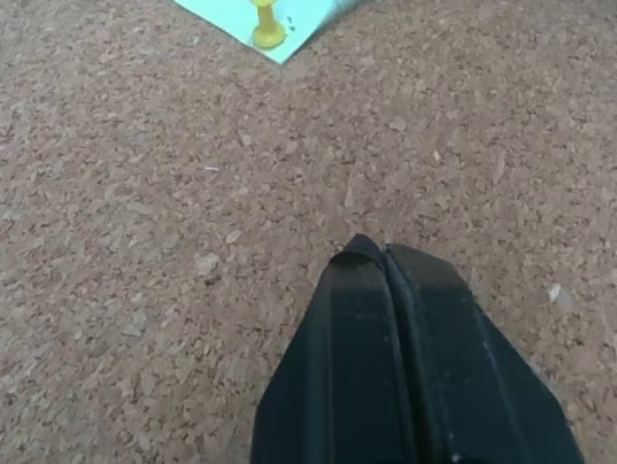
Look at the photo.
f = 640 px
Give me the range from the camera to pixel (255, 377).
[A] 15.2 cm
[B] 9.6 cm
[B] 9.6 cm
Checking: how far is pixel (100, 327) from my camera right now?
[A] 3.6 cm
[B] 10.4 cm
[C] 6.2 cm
[B] 10.4 cm
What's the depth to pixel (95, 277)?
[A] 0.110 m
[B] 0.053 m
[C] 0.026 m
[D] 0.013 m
[A] 0.110 m
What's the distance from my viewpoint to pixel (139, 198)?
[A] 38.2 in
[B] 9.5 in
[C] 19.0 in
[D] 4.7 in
[D] 4.7 in
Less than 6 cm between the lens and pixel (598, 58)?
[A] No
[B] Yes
[A] No
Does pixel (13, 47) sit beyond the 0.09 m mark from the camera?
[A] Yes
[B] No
[A] Yes
